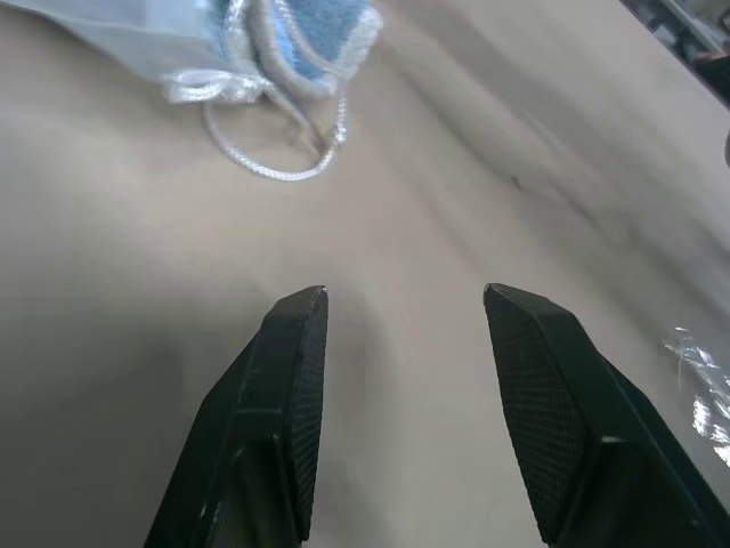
[request] Does the gap between the lens and the spot at (315, 18) exceed 2.8in?
[reply] yes
[request] Does the gap between the lens and the spot at (321, 234) exceed 3in?
[reply] yes
[request] Does the gap between the lens and the spot at (277, 457) exceed 1.8in?
[reply] yes
[request] Does the gap between the lens and the spot at (96, 130) exceed 6.5in?
[reply] no
[request] Does the gap between the lens and the spot at (416, 339) exceed 6.4in?
[reply] no
[request] Does the gap between the lens and the spot at (121, 217) exceed 10in?
[reply] no
[request] depth from camera for the spot at (286, 41)
[reply] By my estimate, the spot at (286, 41) is 5.8in from the camera.
[request] what is distance between the spot at (315, 18) and the spot at (121, 217)
[reply] distance from the spot at (315, 18) to the spot at (121, 217) is roughly 3.6in
